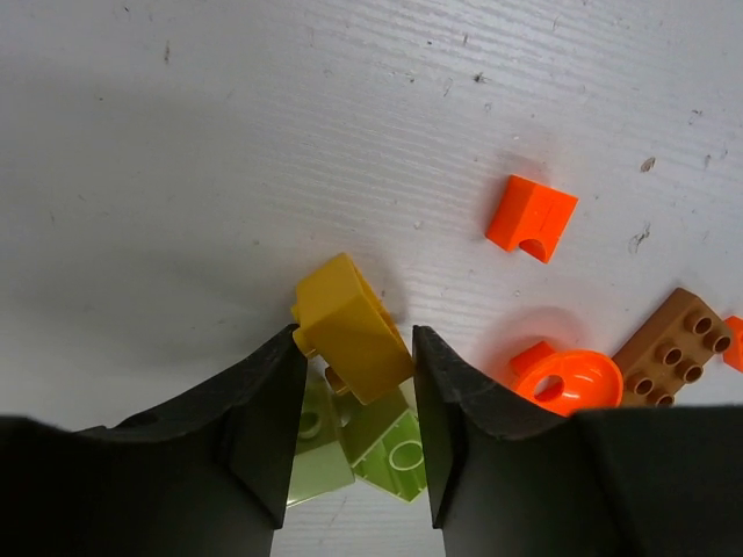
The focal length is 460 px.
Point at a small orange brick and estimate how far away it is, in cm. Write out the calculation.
Pixel: (531, 217)
Edge pixels: (497, 204), (562, 233)
Apparent size = sqrt((562 - 497)^2 + (233 - 204)^2) = 71 px
Actual size: about 2.2 cm
Depth = focal length * actual size / apparent size = 460 * 2.2 / 71 = 14.3 cm
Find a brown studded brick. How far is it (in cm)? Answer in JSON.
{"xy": [675, 347], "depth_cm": 17.4}
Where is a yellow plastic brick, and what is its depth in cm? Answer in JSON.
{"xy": [347, 313], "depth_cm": 12.0}
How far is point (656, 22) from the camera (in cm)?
13.7
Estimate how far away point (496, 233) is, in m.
0.148
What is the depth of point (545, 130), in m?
0.143
